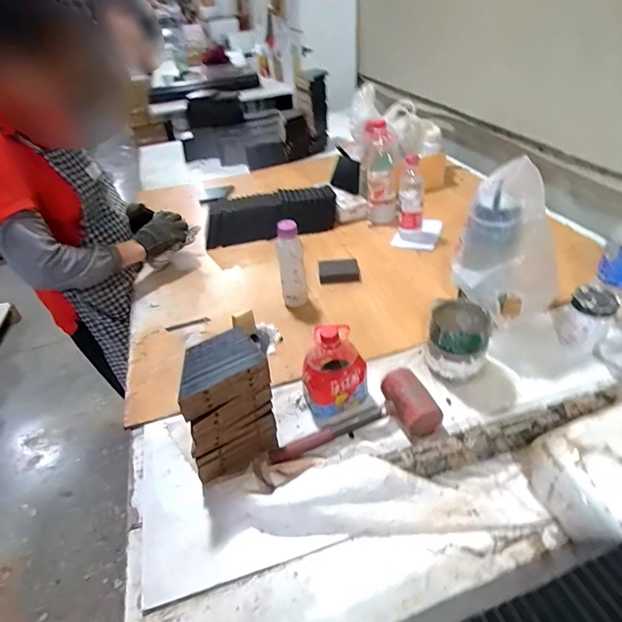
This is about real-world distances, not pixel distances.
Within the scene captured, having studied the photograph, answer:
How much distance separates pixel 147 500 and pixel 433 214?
1.103 m

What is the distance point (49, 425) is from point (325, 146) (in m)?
1.649

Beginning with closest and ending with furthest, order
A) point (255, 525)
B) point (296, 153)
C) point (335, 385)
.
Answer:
point (255, 525), point (335, 385), point (296, 153)

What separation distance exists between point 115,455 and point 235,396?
129.6 cm

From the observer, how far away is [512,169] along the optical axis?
72.1 centimetres

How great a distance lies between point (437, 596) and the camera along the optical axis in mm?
505

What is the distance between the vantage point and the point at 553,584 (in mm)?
425

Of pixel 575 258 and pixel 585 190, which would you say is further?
pixel 585 190

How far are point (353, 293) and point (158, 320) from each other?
1.505ft

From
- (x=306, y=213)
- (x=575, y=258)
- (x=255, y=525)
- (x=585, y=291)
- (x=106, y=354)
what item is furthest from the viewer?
(x=306, y=213)

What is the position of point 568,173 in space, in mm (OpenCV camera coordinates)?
(717, -381, 1166)

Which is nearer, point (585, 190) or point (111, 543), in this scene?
point (585, 190)

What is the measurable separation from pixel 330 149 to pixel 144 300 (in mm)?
1116

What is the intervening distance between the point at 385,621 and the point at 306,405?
0.338 m

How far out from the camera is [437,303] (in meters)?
0.747

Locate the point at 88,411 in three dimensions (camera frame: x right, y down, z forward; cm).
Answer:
(-95.8, 43.3, 179.9)

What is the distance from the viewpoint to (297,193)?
49.37 inches

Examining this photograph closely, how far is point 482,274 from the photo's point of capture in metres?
0.747

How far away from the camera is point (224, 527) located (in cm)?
58.6

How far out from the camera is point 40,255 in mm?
837

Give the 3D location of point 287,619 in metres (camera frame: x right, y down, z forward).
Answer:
(-0.028, 0.371, 0.503)

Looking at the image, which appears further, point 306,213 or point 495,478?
point 306,213

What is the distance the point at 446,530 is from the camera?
562mm
